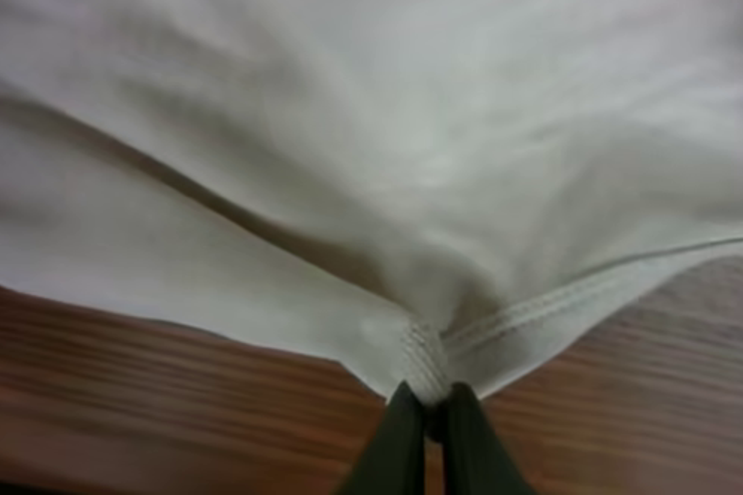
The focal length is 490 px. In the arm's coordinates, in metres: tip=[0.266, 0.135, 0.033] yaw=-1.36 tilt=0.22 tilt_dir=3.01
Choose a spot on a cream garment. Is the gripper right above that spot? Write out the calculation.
Cream garment: pixel (369, 161)
Where the gripper would land: (455, 257)
Error right in the picture ≈ -0.022 m
Error up in the picture ≈ 0.028 m
Picture right, in the arm's axes = (cos(yaw), sin(yaw)) = (cos(-1.36), sin(-1.36)) = (0.209, -0.978)
Picture up, in the arm's axes = (-sin(yaw), cos(yaw)) = (0.978, 0.209)
Move = error right * picture right + error up * picture up = -0.022 * (0.209, -0.978) + 0.028 * (0.978, 0.209) = (0.023, 0.027) m
New position = tip + move = (0.266, 0.135) + (0.023, 0.027) = (0.289, 0.162) m
Distance to move = sqrt(0.023^2 + 0.027^2) = 0.035 m
Lined up (within 0.02 m)? 0.035 >= 0.02, so no
